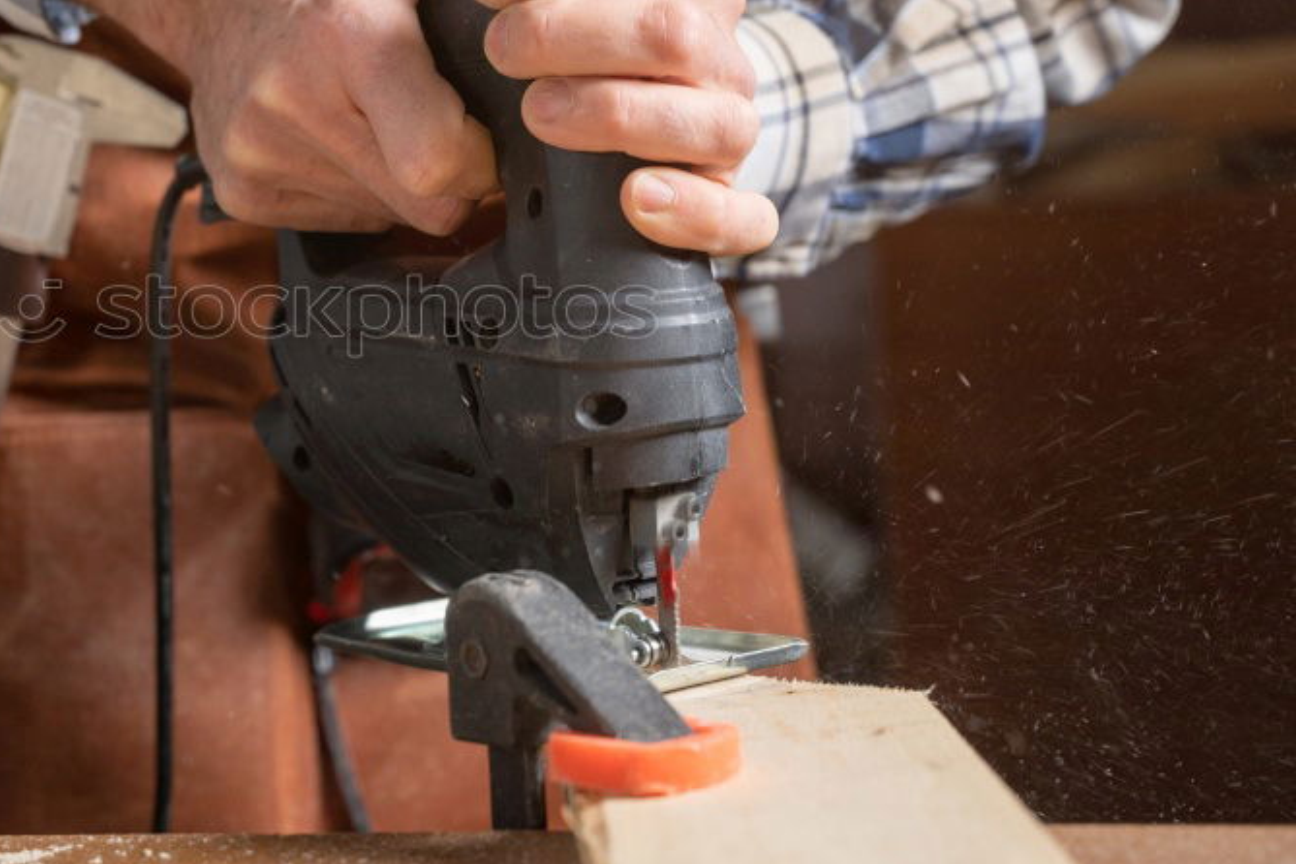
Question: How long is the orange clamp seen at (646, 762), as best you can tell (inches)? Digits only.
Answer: 1.9

